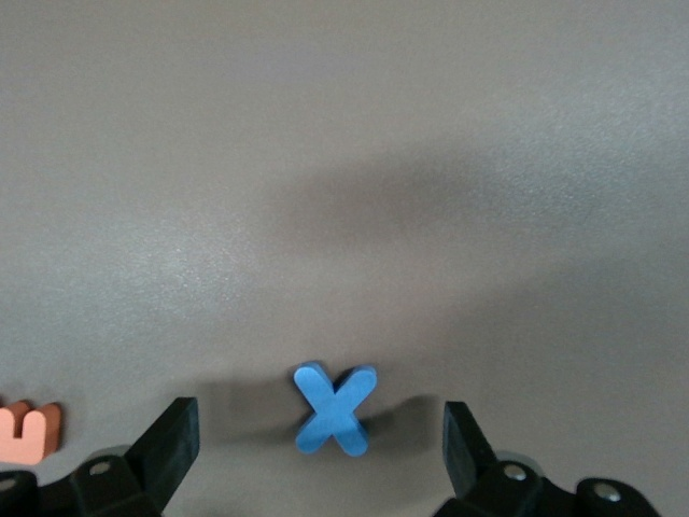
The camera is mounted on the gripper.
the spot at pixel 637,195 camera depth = 153mm
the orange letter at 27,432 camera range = 150mm
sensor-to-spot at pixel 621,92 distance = 151mm
